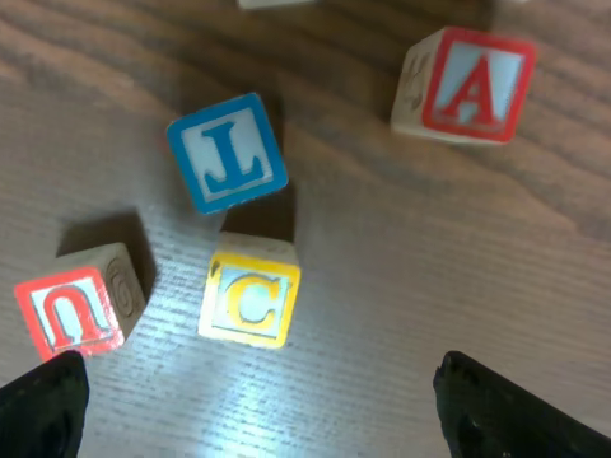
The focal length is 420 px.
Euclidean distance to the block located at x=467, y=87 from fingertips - 10.3 cm
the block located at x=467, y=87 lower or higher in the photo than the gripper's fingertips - higher
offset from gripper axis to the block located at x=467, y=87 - right: 6.3 cm and up: 5.6 cm
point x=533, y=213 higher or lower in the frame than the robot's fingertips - higher
